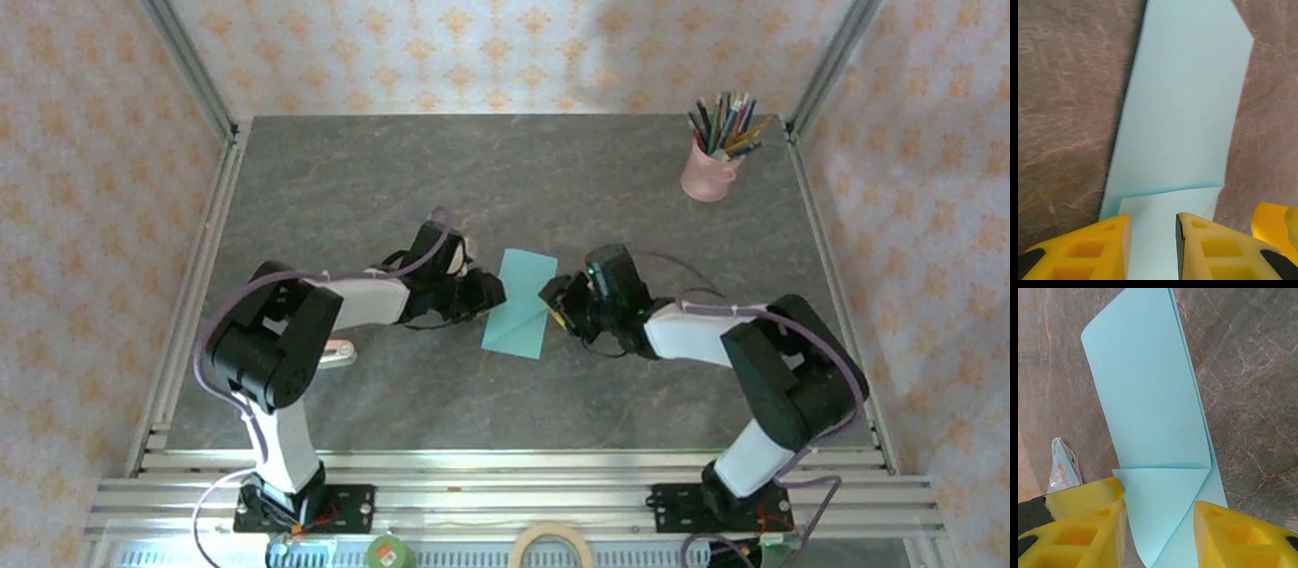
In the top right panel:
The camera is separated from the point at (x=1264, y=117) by 19.8 centimeters.
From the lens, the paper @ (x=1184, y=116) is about 12.3 centimeters away.
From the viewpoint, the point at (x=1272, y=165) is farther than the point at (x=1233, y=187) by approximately 5.4 centimeters.
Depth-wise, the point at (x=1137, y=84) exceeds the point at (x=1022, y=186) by 2.5 centimeters.
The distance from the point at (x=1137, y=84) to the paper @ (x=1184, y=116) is 3.6 centimeters.
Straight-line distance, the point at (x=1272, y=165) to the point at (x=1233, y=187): 7.9 centimeters.
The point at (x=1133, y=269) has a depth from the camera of 11.4 centimeters.
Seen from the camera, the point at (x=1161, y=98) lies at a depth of 10.8 centimeters.
